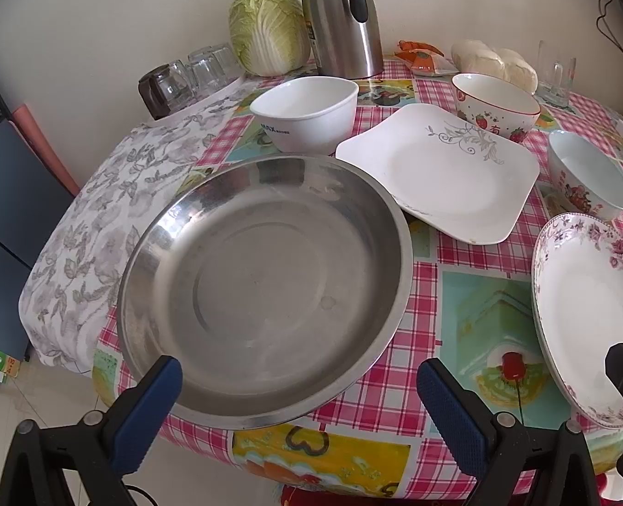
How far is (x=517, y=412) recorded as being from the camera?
0.123 metres

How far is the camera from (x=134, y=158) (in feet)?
1.419

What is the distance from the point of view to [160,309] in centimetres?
21.7

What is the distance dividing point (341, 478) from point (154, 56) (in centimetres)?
96.7

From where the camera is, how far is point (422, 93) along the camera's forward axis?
0.359 m

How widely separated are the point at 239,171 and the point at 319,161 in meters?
0.080

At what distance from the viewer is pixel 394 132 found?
0.276 m

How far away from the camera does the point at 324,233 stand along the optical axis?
23.4 cm

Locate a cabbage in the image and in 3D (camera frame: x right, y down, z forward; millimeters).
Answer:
(269, 34), at (-68, -398, 395)

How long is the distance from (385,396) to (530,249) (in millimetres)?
173

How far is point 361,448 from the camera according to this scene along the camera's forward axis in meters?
0.138

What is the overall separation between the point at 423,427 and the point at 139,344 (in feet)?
0.682

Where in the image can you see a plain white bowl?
(306, 110)

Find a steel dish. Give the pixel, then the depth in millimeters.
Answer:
[265,287], 216 millimeters

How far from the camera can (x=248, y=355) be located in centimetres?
18.6

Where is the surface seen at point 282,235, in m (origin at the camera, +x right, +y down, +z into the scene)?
(-0.025, -0.015, 0.242)

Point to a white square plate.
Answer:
[439, 177]

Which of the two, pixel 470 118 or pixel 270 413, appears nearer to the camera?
pixel 270 413

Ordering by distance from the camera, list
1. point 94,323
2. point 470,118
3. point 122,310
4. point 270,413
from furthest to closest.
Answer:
point 470,118, point 94,323, point 122,310, point 270,413

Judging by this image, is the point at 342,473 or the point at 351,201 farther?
the point at 351,201

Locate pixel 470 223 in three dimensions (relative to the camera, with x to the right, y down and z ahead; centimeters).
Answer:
(12.4, -2.5, 19.6)
